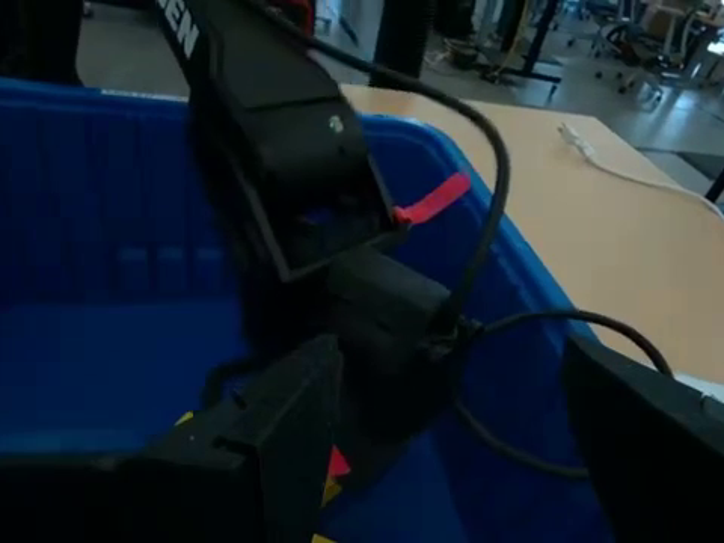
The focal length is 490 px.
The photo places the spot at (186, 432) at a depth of 2.6 inches.
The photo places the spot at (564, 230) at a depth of 29.8 inches.
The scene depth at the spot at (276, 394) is 3.1 inches.
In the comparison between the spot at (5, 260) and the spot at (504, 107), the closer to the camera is the spot at (5, 260).
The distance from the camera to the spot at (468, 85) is 136.8 inches.
